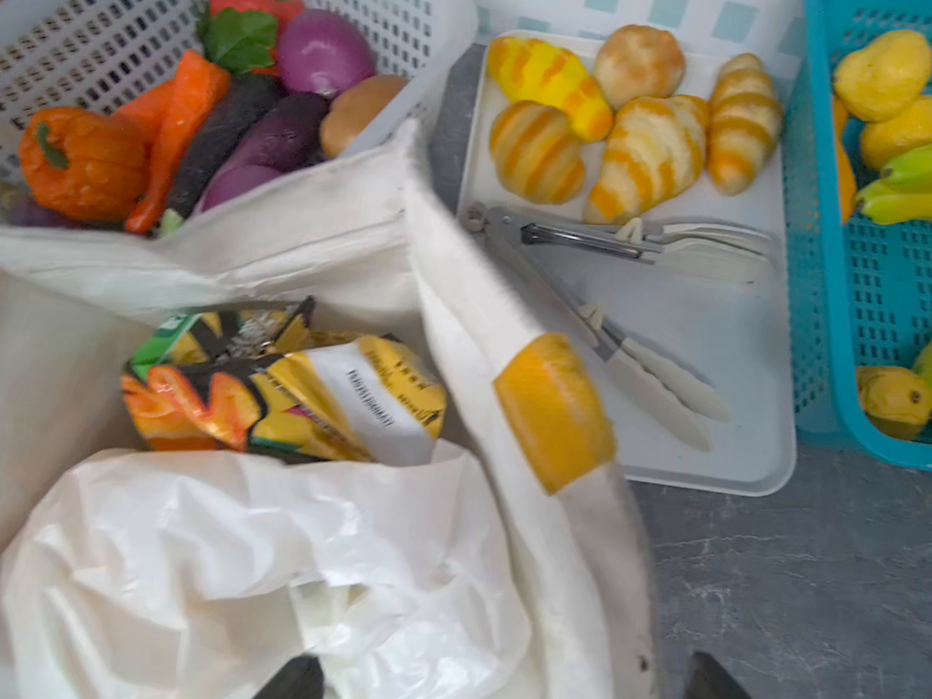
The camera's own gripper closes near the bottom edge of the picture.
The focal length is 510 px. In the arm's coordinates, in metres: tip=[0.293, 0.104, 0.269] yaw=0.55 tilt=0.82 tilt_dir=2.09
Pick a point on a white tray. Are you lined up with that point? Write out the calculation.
White tray: at (719, 324)
Spot straight below the gripper: (483, 626)
Offset right in the picture ≈ 0.184 m
Offset up in the picture ≈ 0.207 m
Picture right, in the arm's axes = (cos(yaw), sin(yaw)) = (cos(0.55), sin(0.55)) = (0.853, 0.523)
Picture up, in the arm's axes = (-sin(yaw), cos(yaw)) = (-0.523, 0.853)
Move = offset right * picture right + offset up * picture up = 0.184 * (0.853, 0.523) + 0.207 * (-0.523, 0.853) = (0.049, 0.273) m
Target = tip + move = (0.293, 0.104) + (0.049, 0.273) = (0.342, 0.377) m
Distance to move = sqrt(0.049^2 + 0.273^2) = 0.277 m
Lined up (within 0.02 m)? 0.277 >= 0.02, so no
